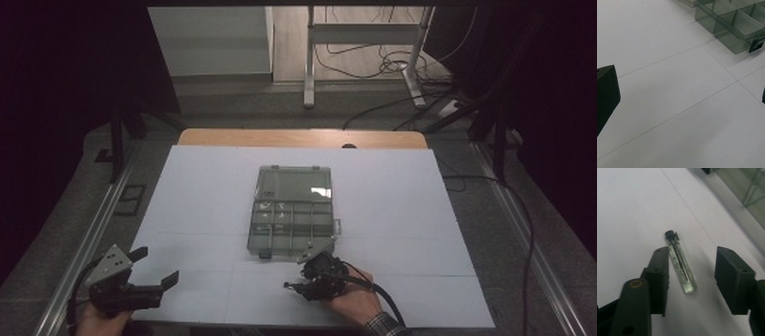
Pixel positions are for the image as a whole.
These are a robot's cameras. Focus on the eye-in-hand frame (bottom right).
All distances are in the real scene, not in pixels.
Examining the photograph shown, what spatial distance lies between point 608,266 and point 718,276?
3.73 inches

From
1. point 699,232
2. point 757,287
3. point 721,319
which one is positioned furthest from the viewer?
point 699,232

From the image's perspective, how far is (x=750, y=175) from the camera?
102mm

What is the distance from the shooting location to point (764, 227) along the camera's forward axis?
0.125 m

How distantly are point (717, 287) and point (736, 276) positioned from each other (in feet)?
0.160

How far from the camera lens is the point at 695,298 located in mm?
118

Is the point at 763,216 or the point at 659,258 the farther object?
the point at 763,216

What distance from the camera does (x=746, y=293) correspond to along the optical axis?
0.239 feet

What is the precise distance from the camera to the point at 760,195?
0.334ft

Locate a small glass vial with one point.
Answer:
(681, 264)

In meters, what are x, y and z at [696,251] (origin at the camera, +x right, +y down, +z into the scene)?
(0.013, 0.000, 0.128)

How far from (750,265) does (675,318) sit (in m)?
0.071

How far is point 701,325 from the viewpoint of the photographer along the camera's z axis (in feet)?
0.367

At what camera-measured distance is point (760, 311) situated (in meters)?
0.061

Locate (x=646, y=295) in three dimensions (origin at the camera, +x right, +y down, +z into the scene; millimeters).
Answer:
(-14, 18, 61)

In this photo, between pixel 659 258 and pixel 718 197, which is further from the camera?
pixel 718 197

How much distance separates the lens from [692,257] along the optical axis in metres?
0.127

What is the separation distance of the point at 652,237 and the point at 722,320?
8.8 centimetres
